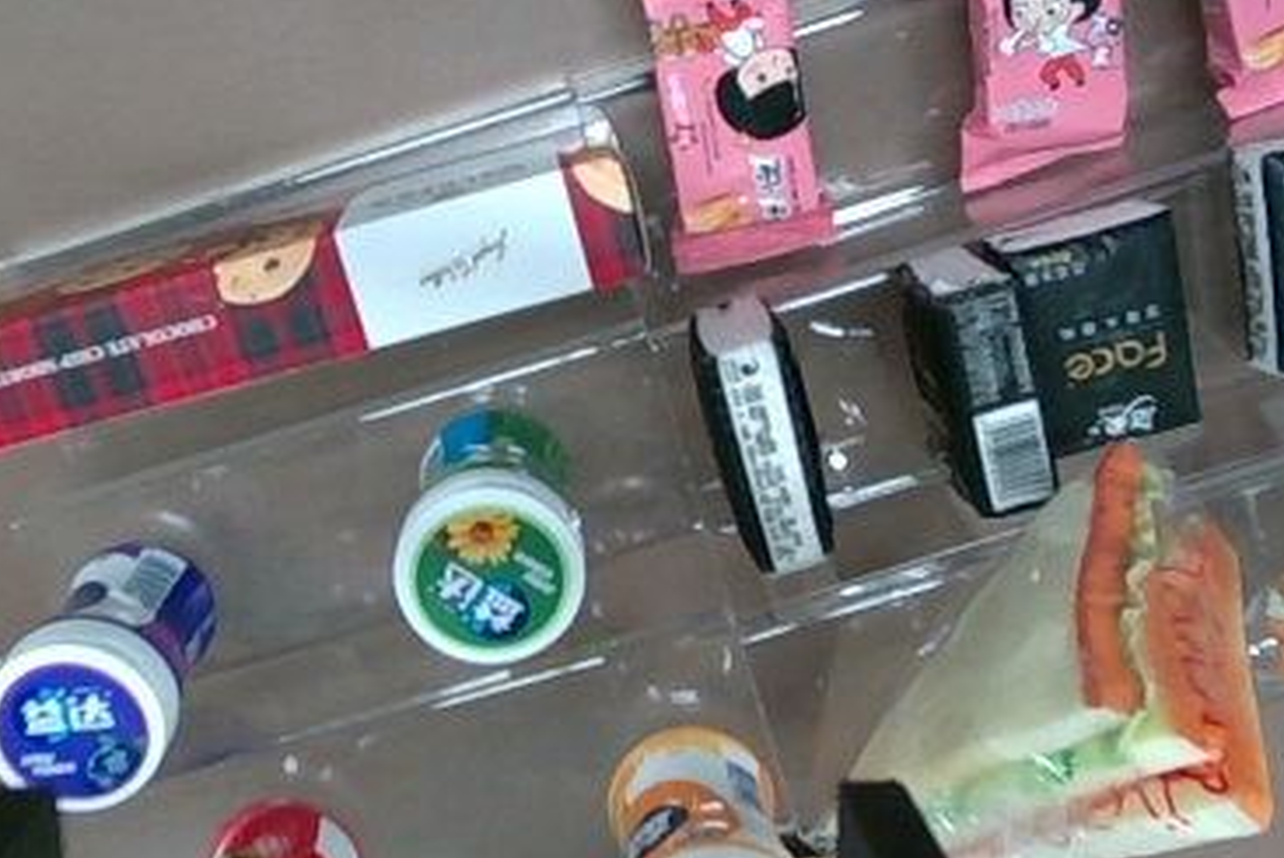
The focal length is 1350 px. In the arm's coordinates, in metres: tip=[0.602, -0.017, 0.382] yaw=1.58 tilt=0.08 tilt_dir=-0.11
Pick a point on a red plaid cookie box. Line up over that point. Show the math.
Red plaid cookie box: at (488, 236)
Spot straight below the gripper: (528, 317)
Offset right in the image ≈ -0.012 m
Offset up in the image ≈ 0.026 m
Image right, in the arm's axes = (cos(yaw), sin(yaw)) = (cos(1.58), sin(1.58)) = (-0.009, 1.000)
Image up, in the arm's axes = (-sin(yaw), cos(yaw)) = (-1.000, -0.009)
Move = offset right * image right + offset up * image up = -0.012 * (-0.009, 1.000) + 0.026 * (-1.000, -0.009) = (-0.026, -0.012) m
Goal = tip + move = (0.602, -0.017) + (-0.026, -0.012) = (0.576, -0.029) m
Distance to move = sqrt((-0.026)^2 + (-0.012)^2) = 0.029 m
Already lined up (within 0.02 m)? 0.029 >= 0.02, so no
